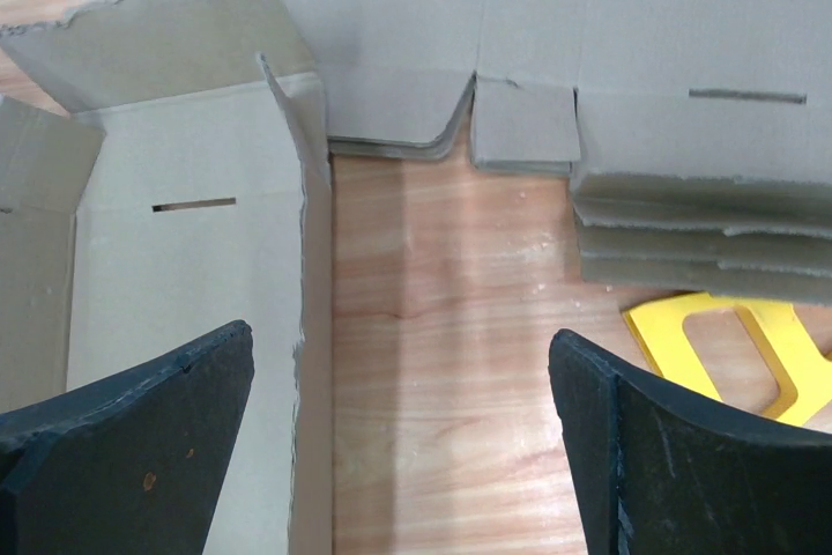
### Should the TCP slide left or right to align with the paper box seen at (130,245)?
Left

### whats the distance to the yellow block seen at (814,375) from the gripper fingers
No need to be exact.
224 millimeters

### Would moving the gripper 200 millimeters in its pointing direction leave it still before the paper box seen at (130,245)?
No

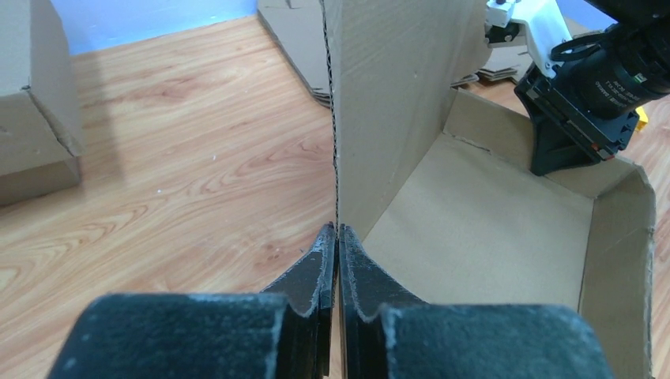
### Should the TCP slide left or right to align with the box seen at (487,234)?
Right

### Would moving the gripper 41 millimeters in its pointing direction leave it still before the box seen at (487,234)?
Yes

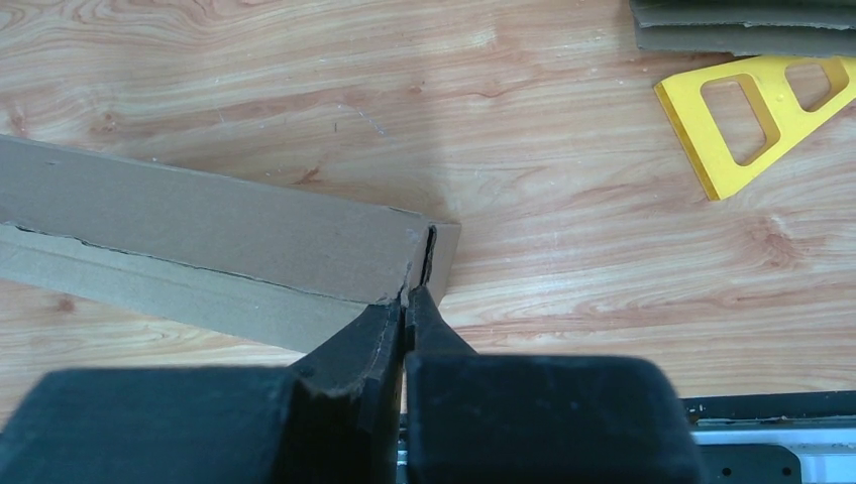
### Should the TCP slide left or right to align with the yellow block seen at (788,121)?
Right

### Would moving the gripper 110 millimeters in its pointing direction leave it still before the cardboard seen at (756,27)?
Yes

